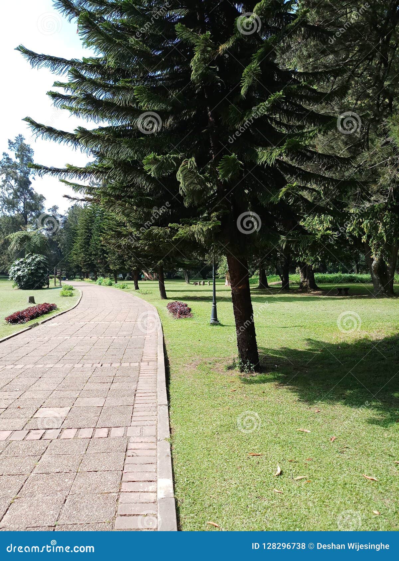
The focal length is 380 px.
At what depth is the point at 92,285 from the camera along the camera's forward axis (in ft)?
154

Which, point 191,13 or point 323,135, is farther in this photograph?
point 191,13

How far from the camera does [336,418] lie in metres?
4.97

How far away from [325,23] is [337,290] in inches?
731

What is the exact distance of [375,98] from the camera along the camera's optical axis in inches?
343

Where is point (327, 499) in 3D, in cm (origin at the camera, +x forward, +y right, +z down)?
(310, 103, 177)

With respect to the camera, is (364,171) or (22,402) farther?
(364,171)

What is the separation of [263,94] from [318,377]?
4.86m

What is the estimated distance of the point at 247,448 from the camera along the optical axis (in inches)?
159

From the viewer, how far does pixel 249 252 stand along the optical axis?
19.6ft

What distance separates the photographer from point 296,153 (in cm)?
584

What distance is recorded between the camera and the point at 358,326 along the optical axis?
12.1 m

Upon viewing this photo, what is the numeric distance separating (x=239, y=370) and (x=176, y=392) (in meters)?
1.64

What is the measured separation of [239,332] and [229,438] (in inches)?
116

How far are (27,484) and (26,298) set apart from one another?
2423 centimetres

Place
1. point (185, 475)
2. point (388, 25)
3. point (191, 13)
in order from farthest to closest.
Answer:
point (388, 25) > point (191, 13) > point (185, 475)

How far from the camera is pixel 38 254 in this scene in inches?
1485

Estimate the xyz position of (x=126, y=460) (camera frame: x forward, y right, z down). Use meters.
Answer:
(3.76, -0.72, 1.77)

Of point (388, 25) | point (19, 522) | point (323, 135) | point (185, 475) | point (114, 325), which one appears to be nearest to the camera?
point (19, 522)

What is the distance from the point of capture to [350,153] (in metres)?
9.25

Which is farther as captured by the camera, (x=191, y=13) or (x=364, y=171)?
(x=364, y=171)

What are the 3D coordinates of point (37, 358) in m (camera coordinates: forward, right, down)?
(8.17, -3.46, 1.66)

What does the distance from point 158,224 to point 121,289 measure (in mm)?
32150
